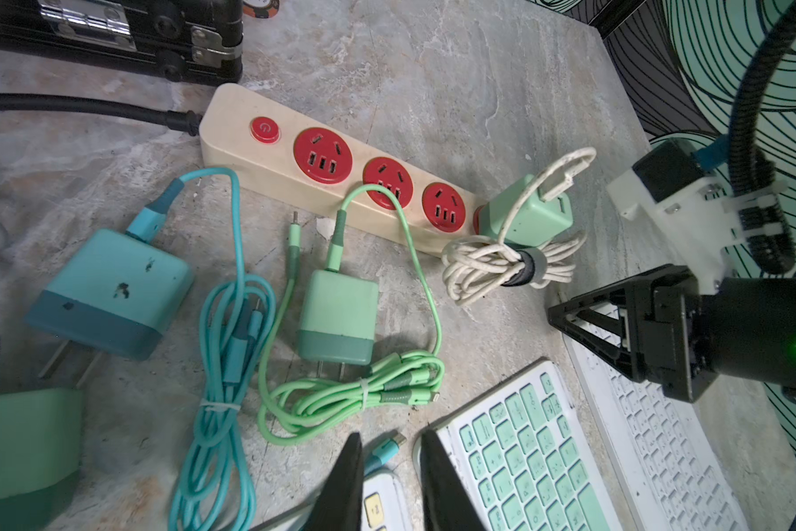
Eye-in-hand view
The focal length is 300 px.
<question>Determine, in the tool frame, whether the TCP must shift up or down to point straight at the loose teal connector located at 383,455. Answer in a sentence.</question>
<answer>To aim directly at the loose teal connector located at 383,455, the end effector must shift, in its own frame, down.</answer>
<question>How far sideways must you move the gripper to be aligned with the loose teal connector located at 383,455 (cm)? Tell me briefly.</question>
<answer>0.5 cm left, more or less.</answer>
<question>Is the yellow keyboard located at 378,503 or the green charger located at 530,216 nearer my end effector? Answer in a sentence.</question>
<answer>It would be the yellow keyboard.</answer>
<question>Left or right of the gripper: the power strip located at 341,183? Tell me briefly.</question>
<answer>Confirmed: left.</answer>
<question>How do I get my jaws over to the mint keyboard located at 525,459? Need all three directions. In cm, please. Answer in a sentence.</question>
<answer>It's 9.7 cm right, 12.5 cm down and 7.3 cm forward.</answer>
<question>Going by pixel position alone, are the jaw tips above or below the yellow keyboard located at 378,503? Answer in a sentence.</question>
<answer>The jaw tips appear above the yellow keyboard located at 378,503 in the image.</answer>
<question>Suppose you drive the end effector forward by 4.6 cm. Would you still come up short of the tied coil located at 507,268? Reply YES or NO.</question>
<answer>YES</answer>
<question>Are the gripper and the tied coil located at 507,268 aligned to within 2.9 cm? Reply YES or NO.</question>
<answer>NO</answer>
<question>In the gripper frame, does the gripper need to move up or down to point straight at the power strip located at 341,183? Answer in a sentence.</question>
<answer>In the end effector's frame, the vertical direction toward the power strip located at 341,183 is up.</answer>
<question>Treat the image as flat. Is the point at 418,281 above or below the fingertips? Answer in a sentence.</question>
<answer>The point at 418,281 appears above the fingertips in the image.</answer>
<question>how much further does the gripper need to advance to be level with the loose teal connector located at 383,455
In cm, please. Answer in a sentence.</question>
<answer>The loose teal connector located at 383,455 is 4.8 cm ahead.</answer>
